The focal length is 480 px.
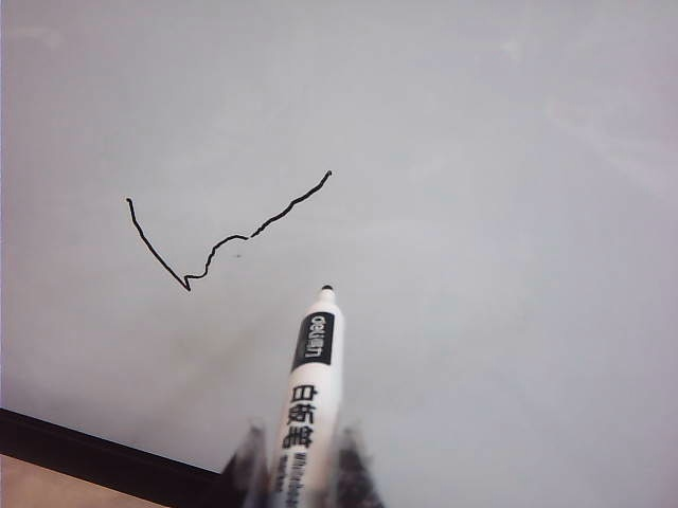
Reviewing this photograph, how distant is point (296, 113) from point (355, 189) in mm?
52

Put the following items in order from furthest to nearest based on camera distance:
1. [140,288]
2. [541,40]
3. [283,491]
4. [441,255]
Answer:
[140,288], [441,255], [541,40], [283,491]

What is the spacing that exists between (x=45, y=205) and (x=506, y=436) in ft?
1.104

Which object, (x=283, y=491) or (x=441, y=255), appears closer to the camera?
(x=283, y=491)

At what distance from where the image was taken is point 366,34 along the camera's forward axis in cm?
23.6

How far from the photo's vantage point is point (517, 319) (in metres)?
0.264

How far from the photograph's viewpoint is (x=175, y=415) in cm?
36.4

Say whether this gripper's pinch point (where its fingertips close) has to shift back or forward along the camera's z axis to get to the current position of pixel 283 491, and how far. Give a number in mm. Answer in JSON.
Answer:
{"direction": "back", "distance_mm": 19}

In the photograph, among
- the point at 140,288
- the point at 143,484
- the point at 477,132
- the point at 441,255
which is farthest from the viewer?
the point at 143,484

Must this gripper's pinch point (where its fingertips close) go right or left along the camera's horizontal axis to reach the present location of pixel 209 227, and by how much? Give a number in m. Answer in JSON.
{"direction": "left", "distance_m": 0.076}

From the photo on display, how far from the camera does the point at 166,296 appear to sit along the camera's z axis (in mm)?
329

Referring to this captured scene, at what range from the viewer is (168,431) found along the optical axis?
372 mm

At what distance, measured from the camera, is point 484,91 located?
9.04 inches

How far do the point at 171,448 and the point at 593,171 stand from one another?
35.0cm

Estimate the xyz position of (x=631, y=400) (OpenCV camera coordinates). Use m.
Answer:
(0.155, 0.080, 0.262)

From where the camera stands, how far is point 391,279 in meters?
0.277

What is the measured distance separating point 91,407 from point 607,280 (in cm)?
38.1

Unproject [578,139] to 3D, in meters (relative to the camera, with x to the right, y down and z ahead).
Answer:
(0.109, -0.053, 0.226)

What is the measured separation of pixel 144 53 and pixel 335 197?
5.30 inches

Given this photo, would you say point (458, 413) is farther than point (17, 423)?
No

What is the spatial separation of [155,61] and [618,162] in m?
0.247

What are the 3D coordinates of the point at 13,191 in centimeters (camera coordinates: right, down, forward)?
(-22.9, -4.3, 33.4)

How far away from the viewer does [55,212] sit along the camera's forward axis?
1.084 feet

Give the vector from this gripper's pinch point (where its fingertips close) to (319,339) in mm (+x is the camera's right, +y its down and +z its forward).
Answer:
(2, -15, 29)

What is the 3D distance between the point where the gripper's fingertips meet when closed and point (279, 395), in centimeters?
24.3

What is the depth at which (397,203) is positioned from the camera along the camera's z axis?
26.1cm

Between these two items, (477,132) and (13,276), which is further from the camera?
(13,276)
